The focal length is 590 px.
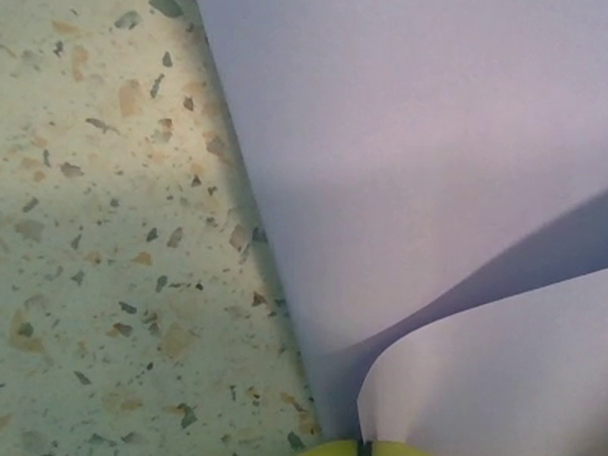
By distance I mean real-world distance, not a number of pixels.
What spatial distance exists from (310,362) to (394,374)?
0.043 ft

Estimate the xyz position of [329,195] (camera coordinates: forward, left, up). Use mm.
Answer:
(92, -4, 5)

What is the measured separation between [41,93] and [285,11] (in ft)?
0.12

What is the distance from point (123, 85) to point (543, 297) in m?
0.07

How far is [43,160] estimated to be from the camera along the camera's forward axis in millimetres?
88

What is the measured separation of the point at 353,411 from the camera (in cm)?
9.3

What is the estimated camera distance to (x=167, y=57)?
0.09m

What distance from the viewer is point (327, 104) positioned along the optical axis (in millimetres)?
92

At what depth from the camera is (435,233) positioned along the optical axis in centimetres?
9.4

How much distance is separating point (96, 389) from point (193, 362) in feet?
0.05

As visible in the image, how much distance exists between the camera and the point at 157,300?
0.09 metres

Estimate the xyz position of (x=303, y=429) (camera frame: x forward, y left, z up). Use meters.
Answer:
(0.092, 0.000, -0.032)

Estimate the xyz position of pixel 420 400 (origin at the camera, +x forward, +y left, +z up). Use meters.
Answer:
(0.091, -0.018, -0.027)

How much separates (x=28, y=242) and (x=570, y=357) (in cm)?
8.4

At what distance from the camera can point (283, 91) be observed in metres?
0.09

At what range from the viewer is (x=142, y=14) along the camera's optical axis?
90mm

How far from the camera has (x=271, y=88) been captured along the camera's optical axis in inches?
3.58
